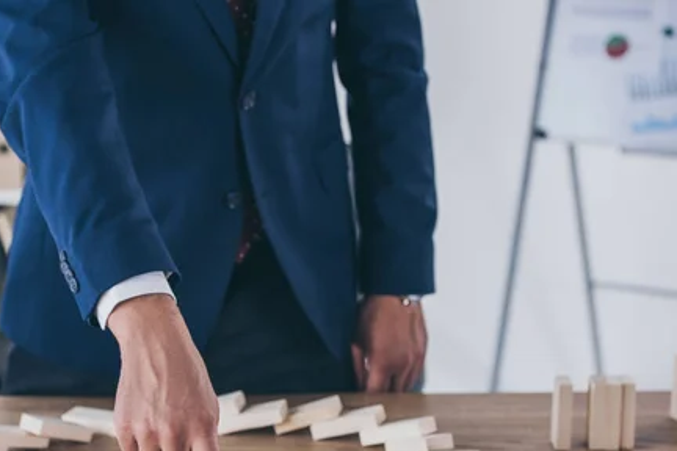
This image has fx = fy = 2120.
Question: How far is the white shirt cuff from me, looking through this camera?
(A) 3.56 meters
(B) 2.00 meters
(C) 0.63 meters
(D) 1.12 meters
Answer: (B)

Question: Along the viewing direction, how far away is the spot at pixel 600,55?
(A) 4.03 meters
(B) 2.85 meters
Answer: (A)

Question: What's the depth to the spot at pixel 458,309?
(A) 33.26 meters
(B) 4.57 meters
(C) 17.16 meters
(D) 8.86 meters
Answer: (B)

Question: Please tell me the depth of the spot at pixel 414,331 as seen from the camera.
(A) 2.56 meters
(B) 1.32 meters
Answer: (A)

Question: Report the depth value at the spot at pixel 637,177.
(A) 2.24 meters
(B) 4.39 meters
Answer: (B)

